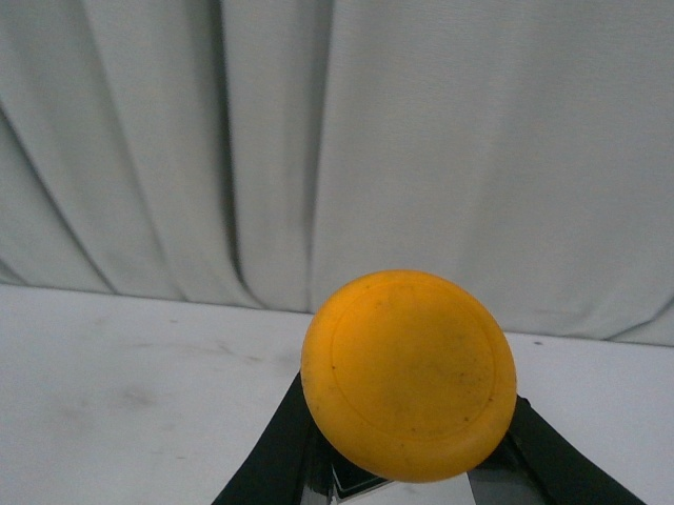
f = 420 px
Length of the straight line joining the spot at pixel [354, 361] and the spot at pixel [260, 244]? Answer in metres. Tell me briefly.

Approximately 0.325 m.

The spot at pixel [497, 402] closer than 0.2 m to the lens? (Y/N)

Y

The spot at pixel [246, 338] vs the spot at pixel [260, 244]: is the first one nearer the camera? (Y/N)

N

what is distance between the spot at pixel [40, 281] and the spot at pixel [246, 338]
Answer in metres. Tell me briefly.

Best guess: 0.254 m.

